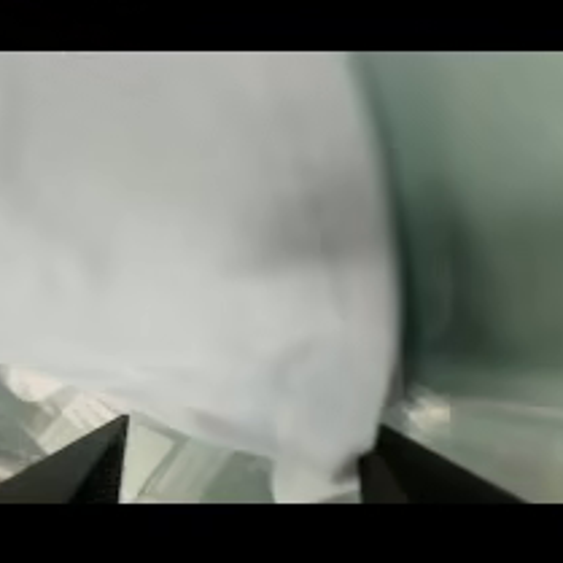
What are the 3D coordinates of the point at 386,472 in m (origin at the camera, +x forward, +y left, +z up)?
(0.164, -0.028, -0.051)

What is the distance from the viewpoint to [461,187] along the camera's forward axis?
129 mm

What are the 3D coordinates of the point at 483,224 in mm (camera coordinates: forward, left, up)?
(133, -42, 12)

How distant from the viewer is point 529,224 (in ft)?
0.420

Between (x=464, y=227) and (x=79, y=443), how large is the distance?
0.111m

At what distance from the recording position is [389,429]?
17.9 cm

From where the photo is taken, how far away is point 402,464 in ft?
0.517

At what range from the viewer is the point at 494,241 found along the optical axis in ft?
0.440

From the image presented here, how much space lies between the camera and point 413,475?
0.494 ft

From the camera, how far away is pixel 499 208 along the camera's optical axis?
0.422 ft

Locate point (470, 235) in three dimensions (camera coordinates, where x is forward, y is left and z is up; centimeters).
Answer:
(13.6, -4.0, 1.0)

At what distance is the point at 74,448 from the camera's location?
0.517 feet

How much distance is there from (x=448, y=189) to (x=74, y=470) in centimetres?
10.6

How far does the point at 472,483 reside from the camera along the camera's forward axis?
14.3 centimetres
